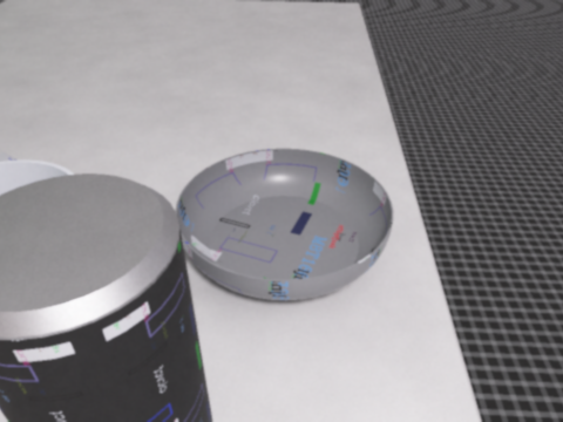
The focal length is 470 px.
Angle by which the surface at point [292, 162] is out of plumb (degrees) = 12°
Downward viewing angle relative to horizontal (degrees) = 38°
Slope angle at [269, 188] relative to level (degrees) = 39°
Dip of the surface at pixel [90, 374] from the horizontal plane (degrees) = 90°
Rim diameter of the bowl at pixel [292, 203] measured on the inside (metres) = 0.130 m
